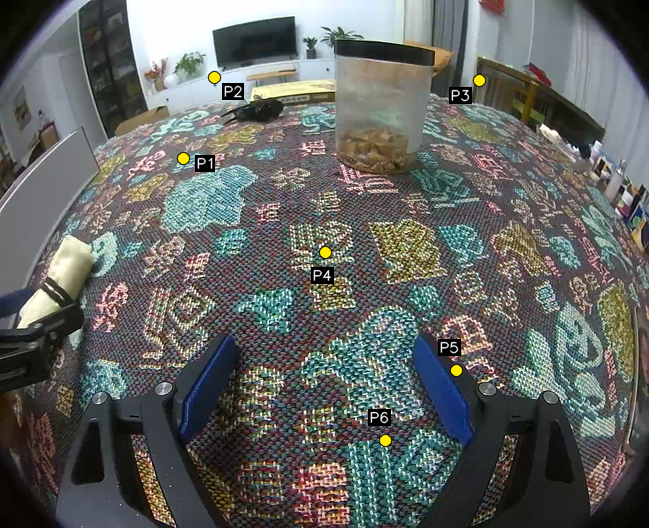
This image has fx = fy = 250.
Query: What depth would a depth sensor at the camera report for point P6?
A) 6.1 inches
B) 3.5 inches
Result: B
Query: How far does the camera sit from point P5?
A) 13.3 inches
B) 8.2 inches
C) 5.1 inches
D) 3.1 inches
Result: D
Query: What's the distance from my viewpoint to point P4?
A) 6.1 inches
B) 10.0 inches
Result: A
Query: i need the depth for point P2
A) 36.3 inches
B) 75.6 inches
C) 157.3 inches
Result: B
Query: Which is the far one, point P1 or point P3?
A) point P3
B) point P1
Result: A
